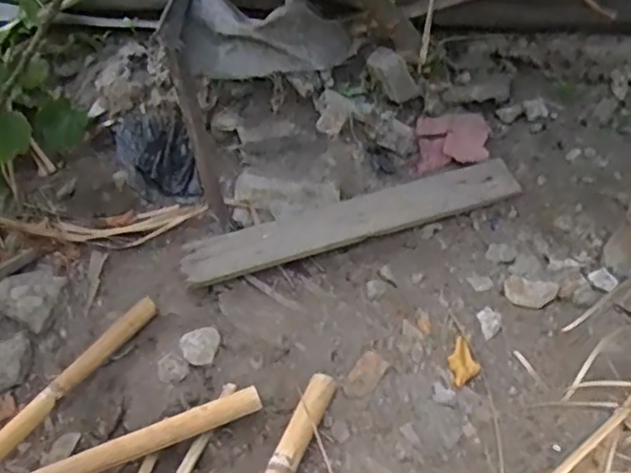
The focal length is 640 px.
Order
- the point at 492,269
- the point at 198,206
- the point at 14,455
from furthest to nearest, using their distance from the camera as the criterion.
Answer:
1. the point at 198,206
2. the point at 492,269
3. the point at 14,455

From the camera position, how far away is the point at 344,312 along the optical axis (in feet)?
3.369

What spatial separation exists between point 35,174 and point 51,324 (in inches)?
14.22

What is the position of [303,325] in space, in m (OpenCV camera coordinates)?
(-0.020, 0.143, 1.016)

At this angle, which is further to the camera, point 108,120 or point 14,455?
point 108,120

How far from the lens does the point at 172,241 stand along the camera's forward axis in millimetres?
1161

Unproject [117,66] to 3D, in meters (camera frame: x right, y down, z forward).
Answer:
(-0.437, -0.375, 1.402)

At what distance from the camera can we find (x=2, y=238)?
1154mm

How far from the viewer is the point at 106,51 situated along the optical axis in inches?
56.49

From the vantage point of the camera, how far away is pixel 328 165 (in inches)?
48.25

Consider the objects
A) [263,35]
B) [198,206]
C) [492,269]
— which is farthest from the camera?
[263,35]

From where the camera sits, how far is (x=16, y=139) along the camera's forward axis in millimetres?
1016

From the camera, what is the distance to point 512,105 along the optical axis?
1254mm

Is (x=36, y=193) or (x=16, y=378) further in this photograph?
(x=36, y=193)

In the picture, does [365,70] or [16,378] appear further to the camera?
[365,70]

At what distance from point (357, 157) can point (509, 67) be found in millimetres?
360

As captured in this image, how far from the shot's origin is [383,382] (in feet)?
3.079

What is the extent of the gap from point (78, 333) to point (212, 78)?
0.571 metres

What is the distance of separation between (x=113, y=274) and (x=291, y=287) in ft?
1.084

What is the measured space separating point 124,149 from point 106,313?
37.4cm

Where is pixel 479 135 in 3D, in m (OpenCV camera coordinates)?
(0.295, -0.182, 1.209)

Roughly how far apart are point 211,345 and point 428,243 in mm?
404

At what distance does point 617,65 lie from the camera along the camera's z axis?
1.239 meters
